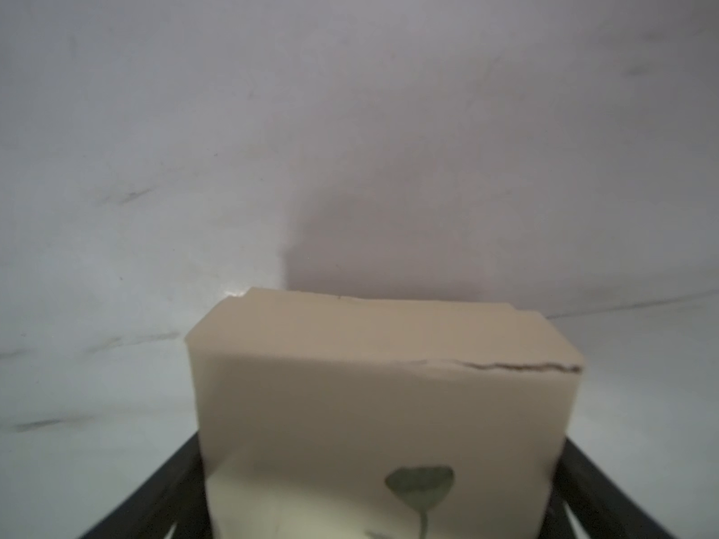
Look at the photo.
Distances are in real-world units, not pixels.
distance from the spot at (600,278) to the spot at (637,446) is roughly 2.7 inches
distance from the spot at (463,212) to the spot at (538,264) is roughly 1.2 inches
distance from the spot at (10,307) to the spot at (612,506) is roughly 8.0 inches
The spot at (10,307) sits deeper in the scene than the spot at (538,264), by 1.1 inches.
